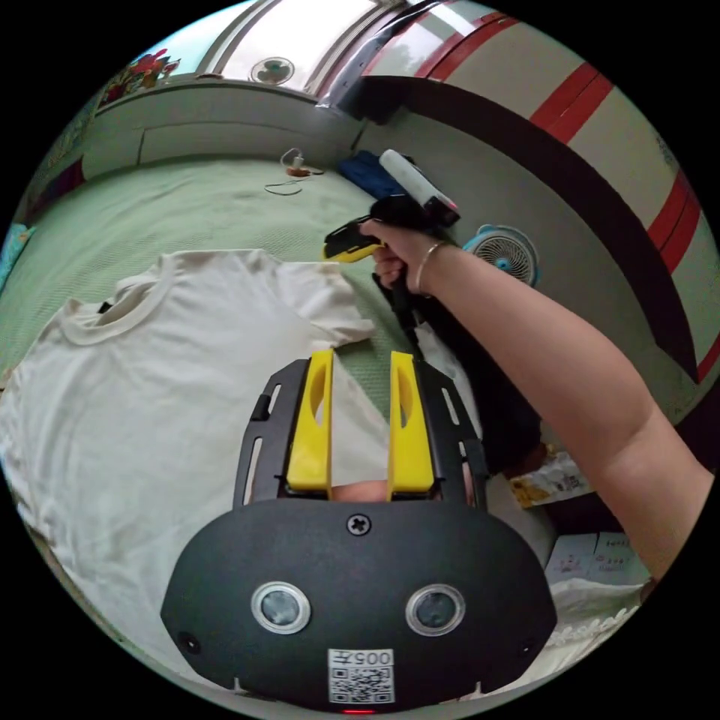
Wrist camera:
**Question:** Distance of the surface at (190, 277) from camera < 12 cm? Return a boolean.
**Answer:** false

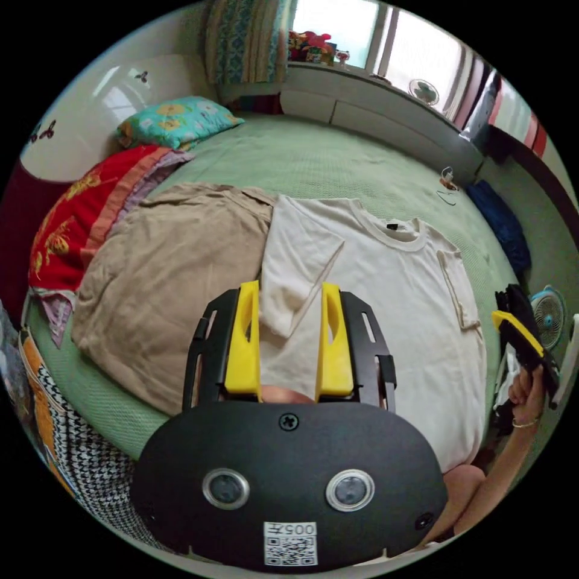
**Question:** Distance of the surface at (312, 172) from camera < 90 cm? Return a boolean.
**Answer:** true

